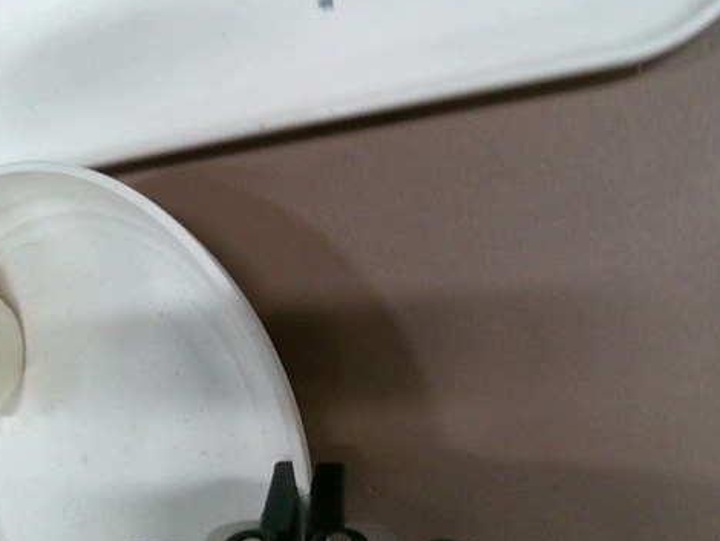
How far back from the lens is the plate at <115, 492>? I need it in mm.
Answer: The depth is 203 mm.
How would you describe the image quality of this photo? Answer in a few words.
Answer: Slightly soft and grainy, with visible shadows.
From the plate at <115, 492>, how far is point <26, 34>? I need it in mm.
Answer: About 176 mm apart.
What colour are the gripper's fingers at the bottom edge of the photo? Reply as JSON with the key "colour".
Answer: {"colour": "black"}
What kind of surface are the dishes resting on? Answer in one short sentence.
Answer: They are resting on a plain, flat brown surface.
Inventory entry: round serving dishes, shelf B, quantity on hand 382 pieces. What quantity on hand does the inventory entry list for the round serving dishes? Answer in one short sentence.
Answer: The entry lists 382 pieces on hand.
